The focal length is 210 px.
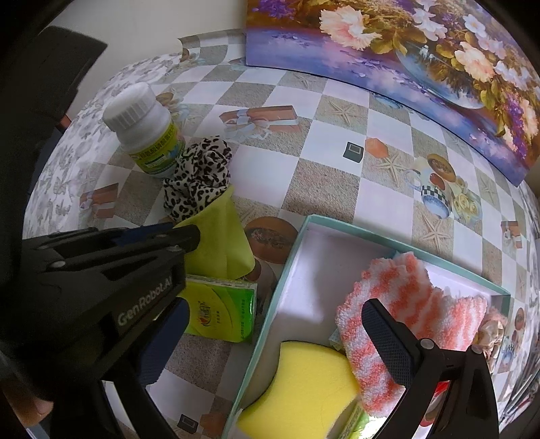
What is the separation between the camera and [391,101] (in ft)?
0.736

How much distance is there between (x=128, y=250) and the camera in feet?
0.228

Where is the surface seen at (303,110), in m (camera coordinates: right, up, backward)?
(0.037, 0.155, -0.217)

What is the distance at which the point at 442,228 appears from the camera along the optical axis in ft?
0.567

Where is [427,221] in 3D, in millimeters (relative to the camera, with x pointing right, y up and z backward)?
(164, 18, -176)

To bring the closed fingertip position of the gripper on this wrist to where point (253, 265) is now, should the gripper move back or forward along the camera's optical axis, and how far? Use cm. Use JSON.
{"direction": "forward", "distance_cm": 4.2}

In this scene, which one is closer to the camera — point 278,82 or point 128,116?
point 128,116

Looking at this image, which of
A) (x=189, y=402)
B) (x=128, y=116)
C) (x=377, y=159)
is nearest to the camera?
(x=128, y=116)

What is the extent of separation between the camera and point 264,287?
167mm

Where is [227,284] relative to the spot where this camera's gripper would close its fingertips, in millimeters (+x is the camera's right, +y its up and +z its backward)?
(-33, 4, -10)

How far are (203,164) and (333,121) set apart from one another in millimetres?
160

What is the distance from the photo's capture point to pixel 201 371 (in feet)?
0.487

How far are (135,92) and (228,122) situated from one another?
124 mm

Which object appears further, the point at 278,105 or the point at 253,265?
the point at 278,105

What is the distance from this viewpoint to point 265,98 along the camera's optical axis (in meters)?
0.227

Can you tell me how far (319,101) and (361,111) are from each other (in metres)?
0.057

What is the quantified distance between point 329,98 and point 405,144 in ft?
0.377

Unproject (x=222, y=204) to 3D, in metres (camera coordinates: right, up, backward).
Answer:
(-0.039, 0.026, -0.154)

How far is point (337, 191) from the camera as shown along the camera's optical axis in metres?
0.187

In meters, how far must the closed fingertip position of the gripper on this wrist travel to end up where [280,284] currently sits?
0.011

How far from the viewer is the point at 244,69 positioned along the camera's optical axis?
0.830ft

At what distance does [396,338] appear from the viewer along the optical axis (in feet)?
0.226

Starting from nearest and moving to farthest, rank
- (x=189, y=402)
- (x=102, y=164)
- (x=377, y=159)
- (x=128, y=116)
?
(x=128, y=116)
(x=189, y=402)
(x=377, y=159)
(x=102, y=164)

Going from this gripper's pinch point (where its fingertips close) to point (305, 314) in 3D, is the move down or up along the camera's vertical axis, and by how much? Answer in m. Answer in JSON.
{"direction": "down", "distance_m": 0.025}

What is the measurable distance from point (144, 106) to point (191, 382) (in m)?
0.241

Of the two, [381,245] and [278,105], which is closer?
[381,245]

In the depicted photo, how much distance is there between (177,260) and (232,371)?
12.7 centimetres
